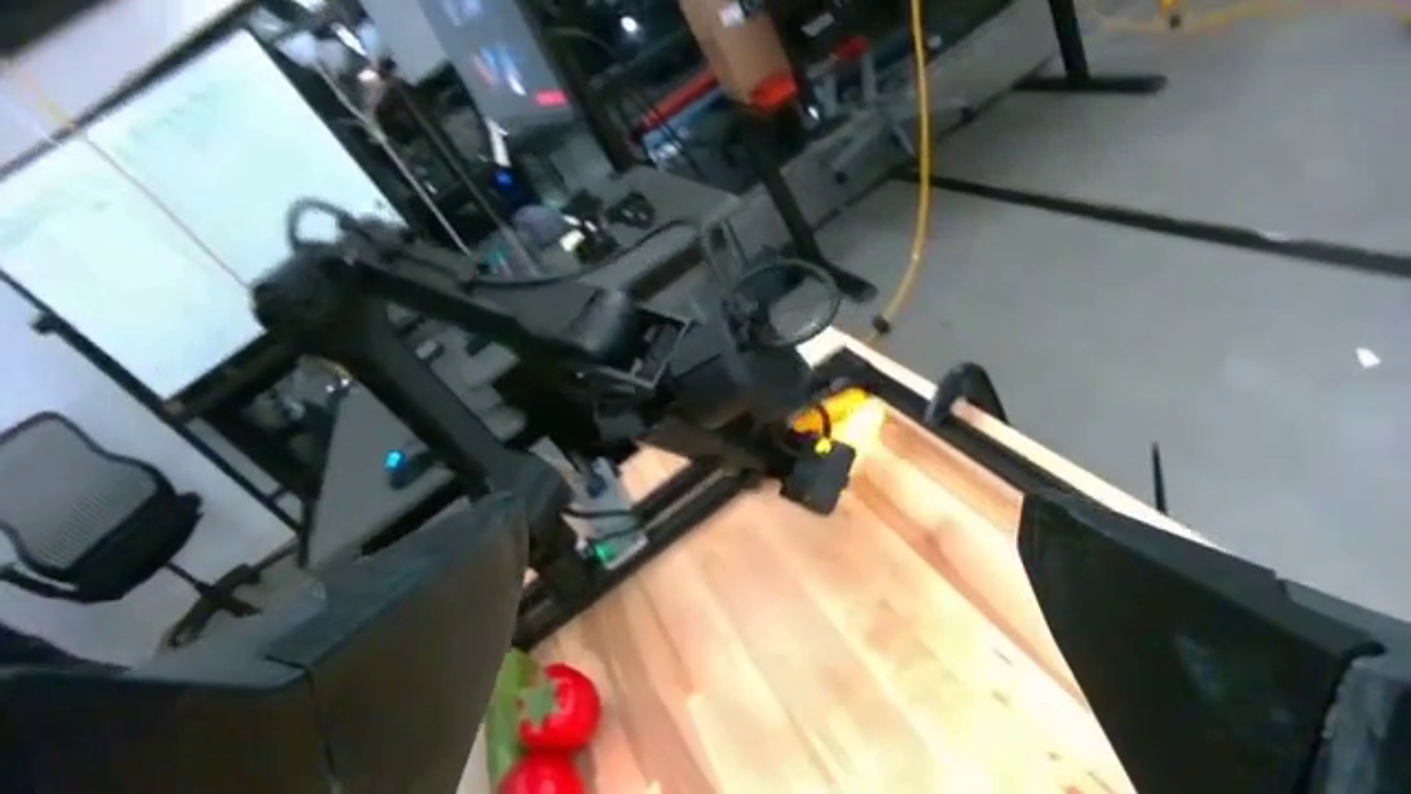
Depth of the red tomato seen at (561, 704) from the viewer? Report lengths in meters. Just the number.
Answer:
0.568
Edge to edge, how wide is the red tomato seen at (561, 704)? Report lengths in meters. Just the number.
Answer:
0.064
